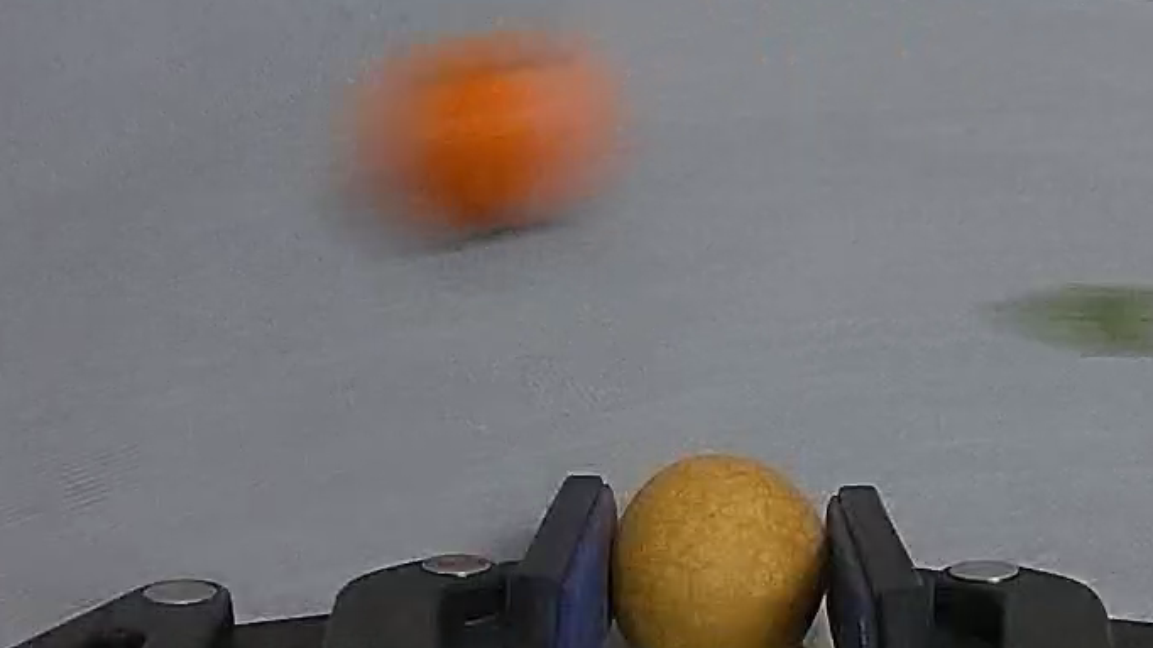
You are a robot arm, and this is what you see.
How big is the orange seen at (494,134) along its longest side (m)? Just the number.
0.053
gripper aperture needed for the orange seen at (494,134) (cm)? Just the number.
3.7
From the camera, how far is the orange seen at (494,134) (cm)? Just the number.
22.4
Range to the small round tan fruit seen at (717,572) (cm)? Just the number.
12.4
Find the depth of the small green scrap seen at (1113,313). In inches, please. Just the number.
9.2
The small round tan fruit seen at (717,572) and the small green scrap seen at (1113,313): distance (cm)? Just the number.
13.3
